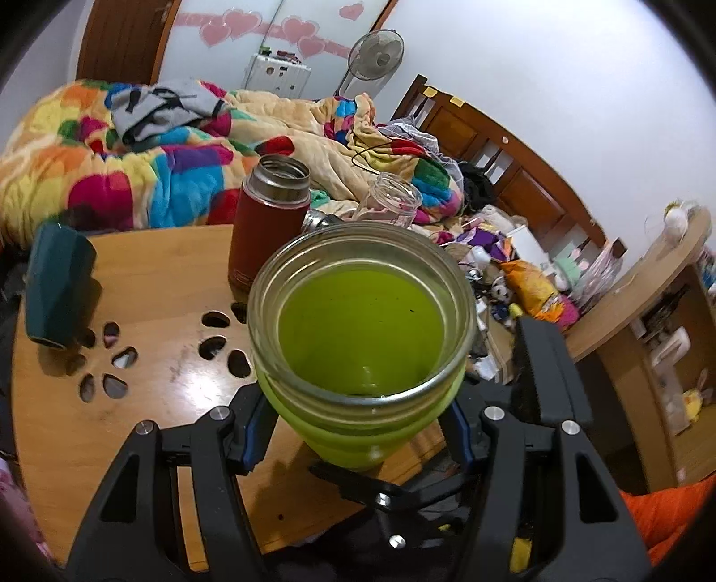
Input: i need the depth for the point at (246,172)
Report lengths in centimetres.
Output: ~47.8 cm.
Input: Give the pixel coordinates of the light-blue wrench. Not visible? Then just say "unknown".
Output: unknown
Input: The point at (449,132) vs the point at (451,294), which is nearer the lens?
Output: The point at (451,294).
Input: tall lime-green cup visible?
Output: Yes.
